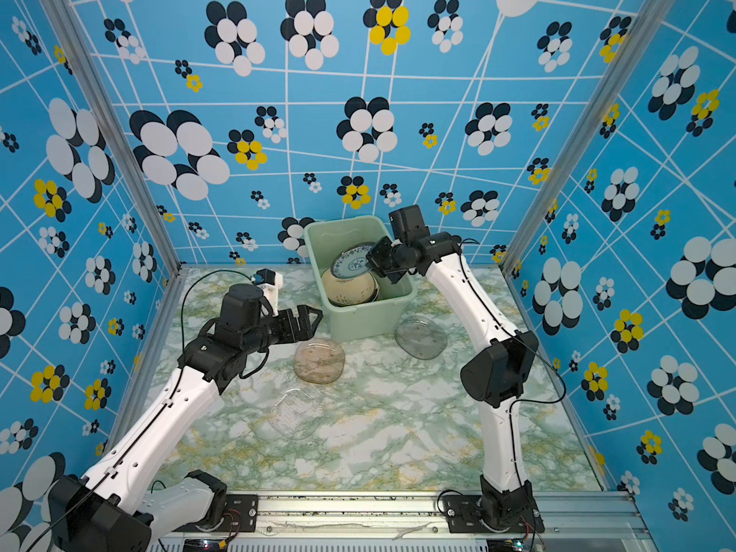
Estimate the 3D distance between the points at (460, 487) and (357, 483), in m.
0.234
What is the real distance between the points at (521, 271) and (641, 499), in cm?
69.0
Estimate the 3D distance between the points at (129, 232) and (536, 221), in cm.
122.4
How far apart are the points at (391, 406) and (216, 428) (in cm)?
45.1
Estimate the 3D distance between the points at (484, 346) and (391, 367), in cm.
44.5
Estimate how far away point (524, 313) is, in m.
1.159
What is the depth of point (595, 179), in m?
0.875
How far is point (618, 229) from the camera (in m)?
0.805
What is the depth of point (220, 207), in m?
1.091
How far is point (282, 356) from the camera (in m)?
1.004
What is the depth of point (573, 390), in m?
0.943
